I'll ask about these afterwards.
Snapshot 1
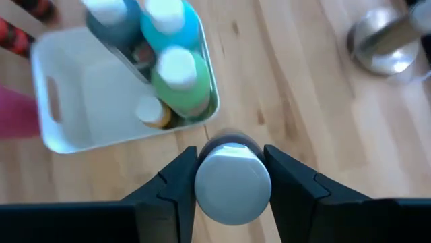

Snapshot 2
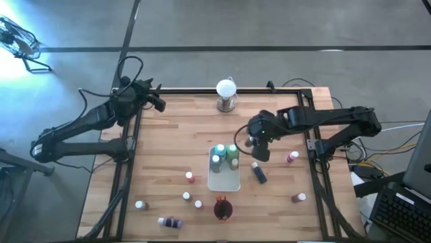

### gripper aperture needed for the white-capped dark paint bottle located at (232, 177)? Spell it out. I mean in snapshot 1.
Three centimetres.

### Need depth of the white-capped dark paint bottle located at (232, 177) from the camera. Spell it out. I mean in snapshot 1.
Eight centimetres.

